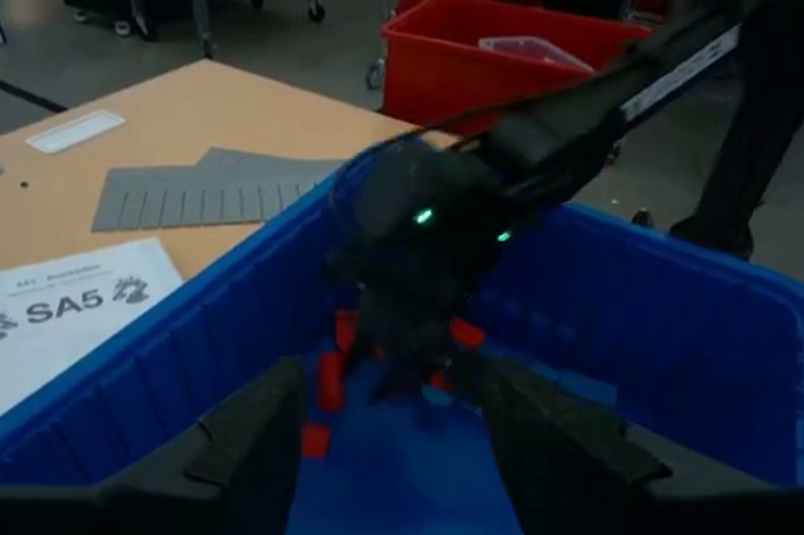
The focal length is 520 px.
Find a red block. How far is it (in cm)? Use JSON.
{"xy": [331, 359], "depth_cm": 56.6}
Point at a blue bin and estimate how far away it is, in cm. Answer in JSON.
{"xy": [669, 331], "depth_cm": 49.3}
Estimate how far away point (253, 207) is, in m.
0.849
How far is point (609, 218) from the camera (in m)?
0.488
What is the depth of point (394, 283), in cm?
40.9
